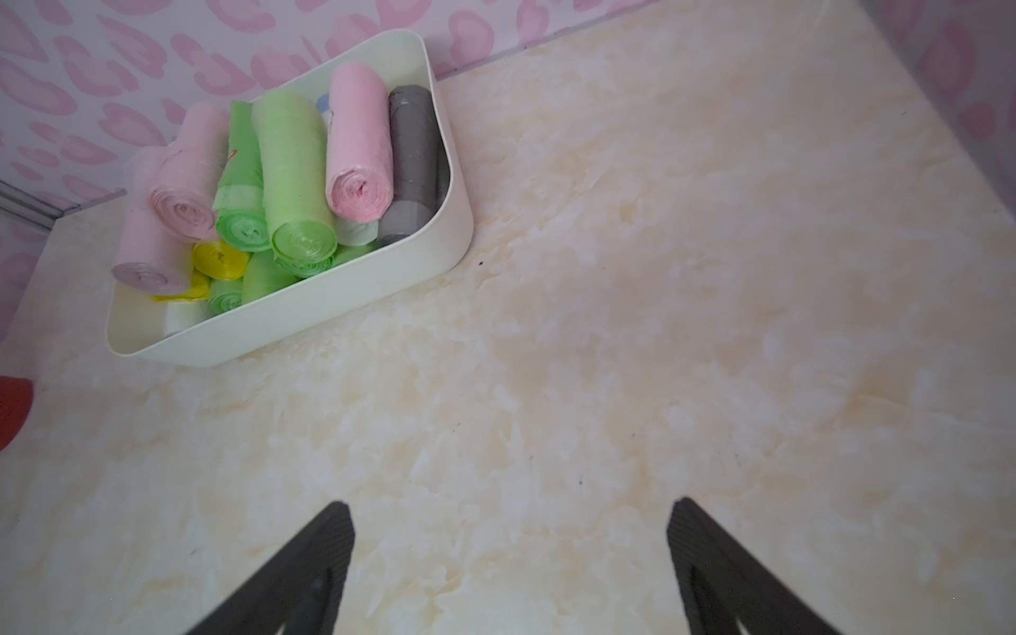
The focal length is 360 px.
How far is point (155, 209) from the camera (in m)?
0.294
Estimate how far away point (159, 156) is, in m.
0.332
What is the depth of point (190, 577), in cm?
31.7
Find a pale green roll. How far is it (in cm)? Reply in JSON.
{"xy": [227, 289], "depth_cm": 36.1}
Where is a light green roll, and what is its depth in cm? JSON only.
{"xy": [287, 117], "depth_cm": 29.0}
